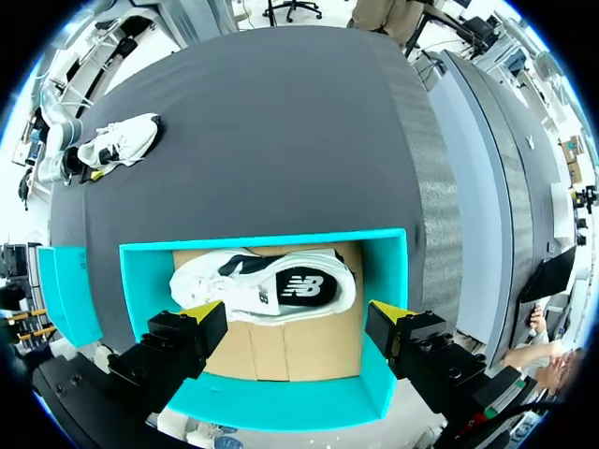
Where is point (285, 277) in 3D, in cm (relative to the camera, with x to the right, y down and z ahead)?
(-1.7, 6.9, 27.7)

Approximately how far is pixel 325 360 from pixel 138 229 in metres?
0.48

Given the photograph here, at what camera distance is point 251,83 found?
351mm

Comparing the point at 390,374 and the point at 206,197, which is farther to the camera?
the point at 206,197

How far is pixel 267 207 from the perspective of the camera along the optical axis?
0.34m

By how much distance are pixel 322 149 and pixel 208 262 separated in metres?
0.28

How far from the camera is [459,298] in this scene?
327 millimetres

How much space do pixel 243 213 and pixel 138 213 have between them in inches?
10.35

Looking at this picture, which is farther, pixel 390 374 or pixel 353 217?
pixel 353 217

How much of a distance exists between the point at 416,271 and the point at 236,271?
1.054 feet

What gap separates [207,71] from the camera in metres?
0.35

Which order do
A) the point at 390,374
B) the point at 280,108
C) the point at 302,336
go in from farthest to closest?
the point at 280,108, the point at 302,336, the point at 390,374

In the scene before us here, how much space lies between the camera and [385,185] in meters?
0.34

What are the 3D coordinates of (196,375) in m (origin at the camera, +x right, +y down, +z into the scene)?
(-0.046, 0.066, 0.062)

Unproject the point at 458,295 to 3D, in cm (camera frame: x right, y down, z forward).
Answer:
(37.1, 15.3, 32.7)

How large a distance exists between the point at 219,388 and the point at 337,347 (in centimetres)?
24.9

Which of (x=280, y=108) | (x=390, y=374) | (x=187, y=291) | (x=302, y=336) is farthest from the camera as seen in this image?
(x=280, y=108)

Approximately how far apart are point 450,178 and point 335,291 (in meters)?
0.36

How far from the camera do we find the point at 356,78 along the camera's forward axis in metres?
0.35

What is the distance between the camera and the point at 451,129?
1.824ft

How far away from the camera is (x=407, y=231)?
33.2cm

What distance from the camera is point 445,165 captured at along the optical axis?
1.118 feet

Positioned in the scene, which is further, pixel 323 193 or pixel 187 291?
pixel 323 193
